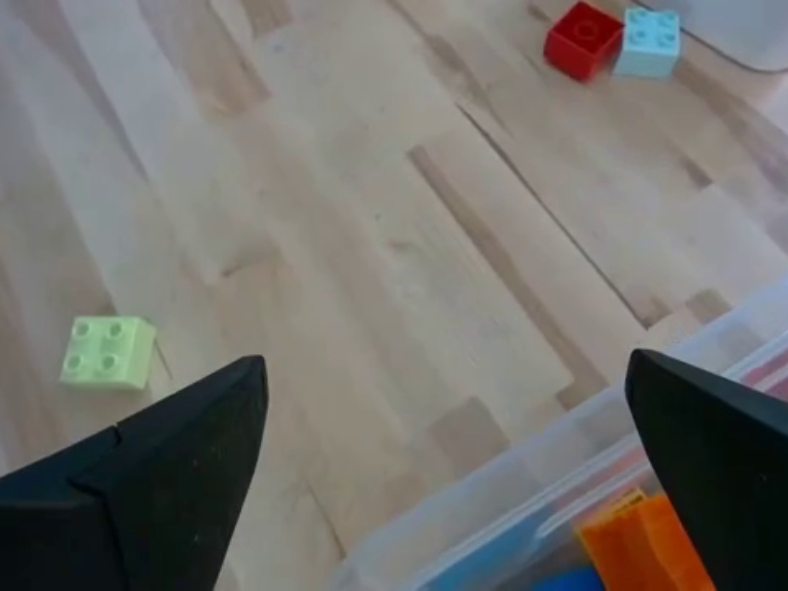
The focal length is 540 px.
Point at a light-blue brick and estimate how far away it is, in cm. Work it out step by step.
Pixel: (650, 48)
Endpoints: (622, 40), (680, 47)
Apparent size = sqrt((680 - 622)^2 + (47 - 40)^2) = 58 px
Physical size: about 3.2 cm
Depth = focal length * physical size / apparent size = 540 * 3.2 / 58 = 29.8 cm
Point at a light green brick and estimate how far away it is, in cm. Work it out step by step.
Pixel: (110, 339)
Endpoints: (108, 317), (108, 388)
Apparent size = 388 - 317 = 71 px
Physical size: about 3.4 cm
Depth = focal length * physical size / apparent size = 540 * 3.4 / 71 = 25.9 cm
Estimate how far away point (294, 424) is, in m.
0.255
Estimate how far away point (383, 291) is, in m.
0.277
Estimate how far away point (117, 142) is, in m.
0.318
